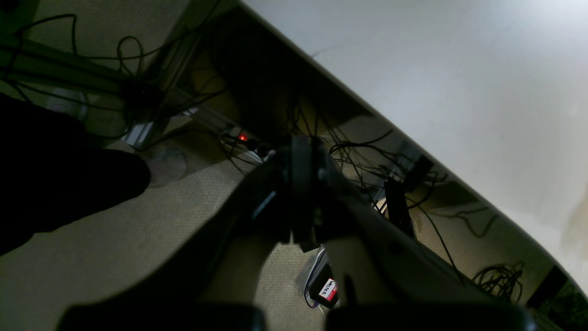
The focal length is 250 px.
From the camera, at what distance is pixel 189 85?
33.87 inches

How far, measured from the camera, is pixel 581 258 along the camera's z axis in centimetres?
18.1

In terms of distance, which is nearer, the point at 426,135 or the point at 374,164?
the point at 426,135

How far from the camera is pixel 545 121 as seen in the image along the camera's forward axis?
164 mm

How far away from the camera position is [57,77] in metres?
0.43

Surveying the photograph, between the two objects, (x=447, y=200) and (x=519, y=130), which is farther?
(x=447, y=200)

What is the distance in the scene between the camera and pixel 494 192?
167 millimetres

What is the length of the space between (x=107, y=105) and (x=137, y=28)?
0.28 metres

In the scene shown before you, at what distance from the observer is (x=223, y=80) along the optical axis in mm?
872

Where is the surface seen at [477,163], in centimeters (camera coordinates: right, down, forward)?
(11.8, -0.3, 16.3)

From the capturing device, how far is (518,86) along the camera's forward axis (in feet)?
0.52

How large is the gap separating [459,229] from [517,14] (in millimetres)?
1105

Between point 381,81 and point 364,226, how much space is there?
0.11m

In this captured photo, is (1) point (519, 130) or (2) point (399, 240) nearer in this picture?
(2) point (399, 240)

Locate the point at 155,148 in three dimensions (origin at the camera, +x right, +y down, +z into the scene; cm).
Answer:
(-48.0, -6.7, 83.6)

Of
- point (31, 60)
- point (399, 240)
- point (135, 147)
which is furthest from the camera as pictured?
point (135, 147)

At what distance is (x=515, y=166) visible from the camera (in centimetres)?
16.6

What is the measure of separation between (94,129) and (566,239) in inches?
42.37

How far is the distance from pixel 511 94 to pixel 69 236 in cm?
121.2

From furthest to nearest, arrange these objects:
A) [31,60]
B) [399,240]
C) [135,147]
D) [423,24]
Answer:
[135,147], [31,60], [423,24], [399,240]

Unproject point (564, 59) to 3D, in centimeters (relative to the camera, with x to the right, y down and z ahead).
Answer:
(17.4, -7.2, 16.0)

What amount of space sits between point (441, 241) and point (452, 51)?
1102 millimetres

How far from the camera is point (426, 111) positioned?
155 millimetres
